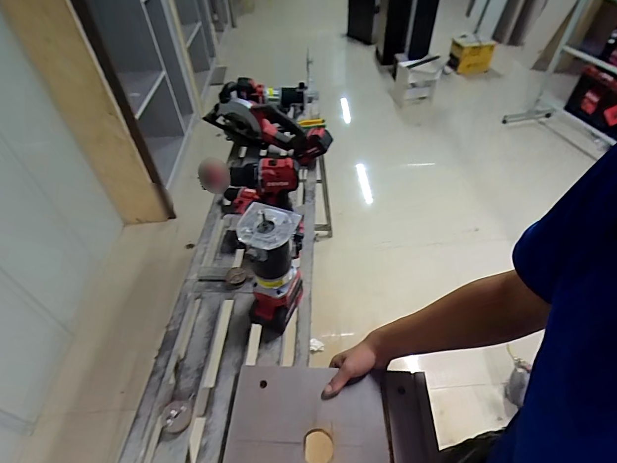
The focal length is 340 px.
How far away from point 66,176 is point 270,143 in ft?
3.258

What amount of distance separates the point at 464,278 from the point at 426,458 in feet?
4.936

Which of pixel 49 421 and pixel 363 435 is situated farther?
pixel 49 421

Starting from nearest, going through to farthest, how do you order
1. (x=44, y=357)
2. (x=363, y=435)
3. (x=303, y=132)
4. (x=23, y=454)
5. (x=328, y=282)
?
(x=363, y=435), (x=303, y=132), (x=23, y=454), (x=44, y=357), (x=328, y=282)

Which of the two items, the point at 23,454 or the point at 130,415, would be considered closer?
the point at 23,454

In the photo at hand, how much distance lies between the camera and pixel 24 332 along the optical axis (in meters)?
1.274

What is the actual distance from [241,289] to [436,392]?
1.077m

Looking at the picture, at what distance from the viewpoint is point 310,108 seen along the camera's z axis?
1320 millimetres

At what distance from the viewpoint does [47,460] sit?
1.227 m

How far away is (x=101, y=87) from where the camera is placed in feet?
4.563

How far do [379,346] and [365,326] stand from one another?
120.2cm

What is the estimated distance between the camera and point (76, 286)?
1476mm

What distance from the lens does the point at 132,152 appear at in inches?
64.84

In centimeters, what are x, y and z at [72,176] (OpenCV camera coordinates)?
(-104.0, -24.1, 150.5)

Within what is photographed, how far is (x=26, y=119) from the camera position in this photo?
1.245 meters

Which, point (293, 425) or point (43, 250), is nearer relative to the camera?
point (293, 425)

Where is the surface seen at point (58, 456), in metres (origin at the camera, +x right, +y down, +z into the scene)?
(-0.915, 0.823, 1.249)

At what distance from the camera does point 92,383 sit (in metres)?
1.401

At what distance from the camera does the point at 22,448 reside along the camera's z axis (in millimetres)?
1189

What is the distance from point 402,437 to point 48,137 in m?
1.572

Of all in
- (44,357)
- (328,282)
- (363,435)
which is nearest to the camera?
(363,435)

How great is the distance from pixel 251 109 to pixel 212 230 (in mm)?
380

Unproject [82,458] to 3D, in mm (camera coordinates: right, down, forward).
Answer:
(-852, 856, 1291)
